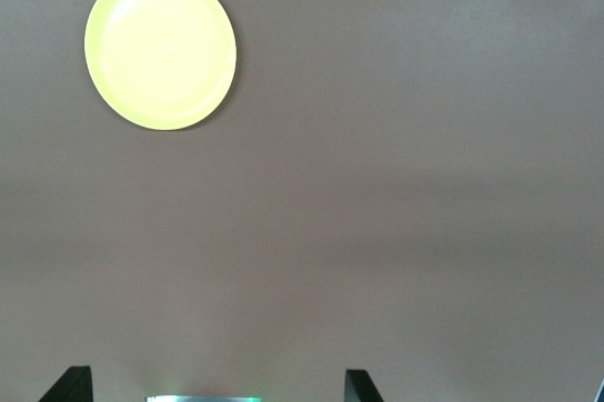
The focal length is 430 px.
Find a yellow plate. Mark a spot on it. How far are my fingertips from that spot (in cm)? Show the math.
Where the fingertips would meet: pixel (223, 380), depth ≈ 16.4 cm
Yellow plate: pixel (161, 43), depth ≈ 53.3 cm
Forward = object depth - fingertip depth = 53.3 - 16.4 = 36.9 cm
Right of the fingertips ≈ -10.1 cm
Down from the fingertips ≈ -28.4 cm
Straight-line distance = √(forward² + right² + down²) = √(36.9² + (-10.1)² + (-28.4)²) = 47.6 cm
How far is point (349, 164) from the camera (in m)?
0.591
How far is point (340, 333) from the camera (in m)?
0.685
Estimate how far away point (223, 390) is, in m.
0.723
